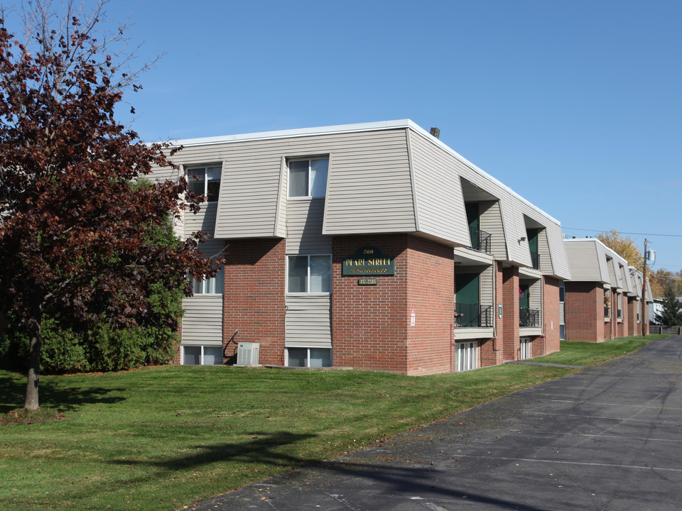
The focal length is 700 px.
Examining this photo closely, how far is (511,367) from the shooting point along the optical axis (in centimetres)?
2766

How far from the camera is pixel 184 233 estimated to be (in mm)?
24586

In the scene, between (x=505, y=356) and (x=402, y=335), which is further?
(x=505, y=356)

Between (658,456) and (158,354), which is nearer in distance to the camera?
(658,456)

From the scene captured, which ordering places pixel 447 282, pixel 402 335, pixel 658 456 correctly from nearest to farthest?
1. pixel 658 456
2. pixel 402 335
3. pixel 447 282

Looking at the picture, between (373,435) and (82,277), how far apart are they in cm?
618

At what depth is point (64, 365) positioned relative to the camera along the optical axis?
20033mm

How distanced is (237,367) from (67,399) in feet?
22.0

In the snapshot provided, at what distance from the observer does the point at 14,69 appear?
41.6ft

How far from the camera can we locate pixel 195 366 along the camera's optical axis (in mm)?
22520

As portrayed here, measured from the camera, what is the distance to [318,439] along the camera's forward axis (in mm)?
11634

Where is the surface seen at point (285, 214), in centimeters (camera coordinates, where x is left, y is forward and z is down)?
(180, 2249, -132)

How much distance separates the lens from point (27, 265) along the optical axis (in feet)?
38.9

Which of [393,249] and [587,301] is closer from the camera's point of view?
[393,249]

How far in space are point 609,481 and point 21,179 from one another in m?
10.7

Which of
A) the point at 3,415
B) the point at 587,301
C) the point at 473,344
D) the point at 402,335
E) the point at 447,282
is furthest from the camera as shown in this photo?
the point at 587,301

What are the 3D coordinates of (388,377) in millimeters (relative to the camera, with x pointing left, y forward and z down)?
(-1361, 19729, 3455)

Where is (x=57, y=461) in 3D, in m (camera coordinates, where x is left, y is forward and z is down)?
(3.93, 9.66, 2.86)

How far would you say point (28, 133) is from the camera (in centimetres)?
1243

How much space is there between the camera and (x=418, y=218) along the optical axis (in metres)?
20.1

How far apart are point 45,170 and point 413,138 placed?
11413 millimetres

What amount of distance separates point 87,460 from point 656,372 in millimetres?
24614

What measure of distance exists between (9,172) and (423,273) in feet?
42.6
